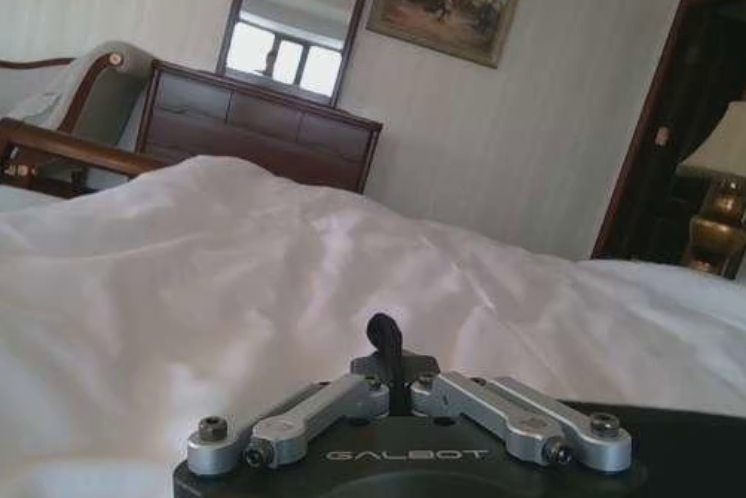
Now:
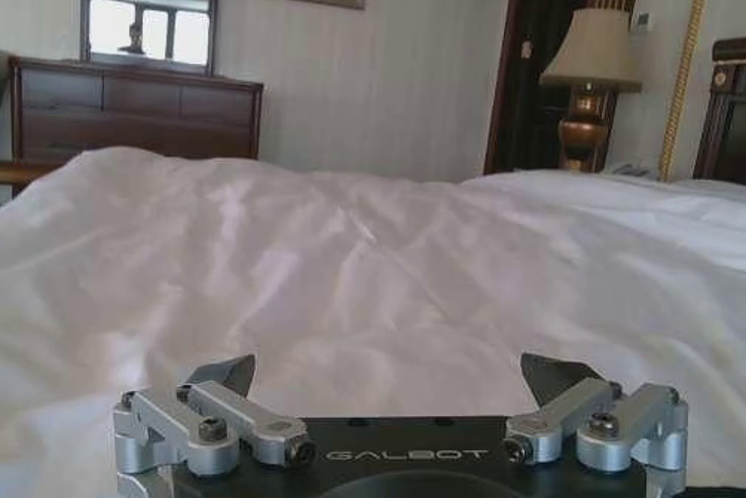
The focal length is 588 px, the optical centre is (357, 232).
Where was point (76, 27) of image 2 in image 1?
[218, 44]
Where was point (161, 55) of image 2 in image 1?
[289, 82]
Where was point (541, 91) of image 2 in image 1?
[673, 181]
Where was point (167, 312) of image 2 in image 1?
[249, 350]
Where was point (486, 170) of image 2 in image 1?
[596, 253]
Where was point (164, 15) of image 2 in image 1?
[299, 48]
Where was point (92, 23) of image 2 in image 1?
[233, 44]
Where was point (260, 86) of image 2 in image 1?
[379, 126]
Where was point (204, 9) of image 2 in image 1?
[338, 47]
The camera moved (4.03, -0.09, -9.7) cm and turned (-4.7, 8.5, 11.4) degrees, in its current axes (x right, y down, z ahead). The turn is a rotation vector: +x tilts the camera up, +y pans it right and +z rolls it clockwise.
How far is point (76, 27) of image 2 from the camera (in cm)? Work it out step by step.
Same point in image 1: (218, 44)
Lens distortion: small
Corrected for the turn = (218, 44) rotated by (4.7, -8.5, -11.4) degrees = (73, 21)
Disparity in y = 21 - 27 = -6 px, too small to triangulate
Estimated depth ≈ 313.1 cm
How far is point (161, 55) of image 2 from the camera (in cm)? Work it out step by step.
Same point in image 1: (289, 82)
Lens distortion: small
Corrected for the turn = (289, 82) rotated by (4.7, -8.5, -11.4) degrees = (161, 50)
Disparity in y = 50 - 55 = -5 px, too small to triangulate
Estimated depth ≈ 325.8 cm
